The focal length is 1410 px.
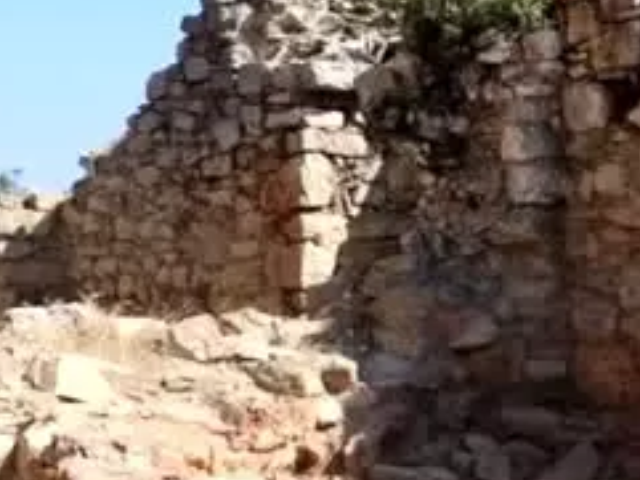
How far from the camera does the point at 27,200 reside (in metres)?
13.1

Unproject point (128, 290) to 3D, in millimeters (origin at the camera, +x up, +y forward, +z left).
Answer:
(-393, 11098, 1443)

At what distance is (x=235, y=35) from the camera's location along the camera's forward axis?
9.86 metres

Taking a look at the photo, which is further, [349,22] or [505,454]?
[349,22]

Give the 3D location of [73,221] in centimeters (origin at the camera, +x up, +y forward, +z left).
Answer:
(14, 1212, 202)

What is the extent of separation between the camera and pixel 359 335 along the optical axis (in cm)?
811

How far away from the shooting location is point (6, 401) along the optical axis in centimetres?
637

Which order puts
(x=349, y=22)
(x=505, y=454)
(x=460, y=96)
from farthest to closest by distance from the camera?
(x=349, y=22), (x=460, y=96), (x=505, y=454)

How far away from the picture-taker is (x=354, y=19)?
10201mm

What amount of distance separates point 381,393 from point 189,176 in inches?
126

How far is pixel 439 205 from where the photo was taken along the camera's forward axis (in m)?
8.47

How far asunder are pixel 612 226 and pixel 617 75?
2.68 feet

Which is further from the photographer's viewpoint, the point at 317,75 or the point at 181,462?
the point at 317,75

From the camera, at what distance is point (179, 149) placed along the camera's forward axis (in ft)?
33.5

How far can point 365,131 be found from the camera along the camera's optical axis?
29.1 ft

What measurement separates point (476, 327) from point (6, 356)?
2.68 m

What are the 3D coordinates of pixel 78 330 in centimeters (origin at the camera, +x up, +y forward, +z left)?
(-45, 716, 117)

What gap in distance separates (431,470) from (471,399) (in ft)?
2.86

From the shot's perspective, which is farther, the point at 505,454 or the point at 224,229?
the point at 224,229

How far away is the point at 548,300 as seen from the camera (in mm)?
7953

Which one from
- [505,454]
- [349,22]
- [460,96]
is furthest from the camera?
[349,22]

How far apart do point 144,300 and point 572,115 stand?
4.17 meters

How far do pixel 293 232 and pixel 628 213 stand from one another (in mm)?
2157
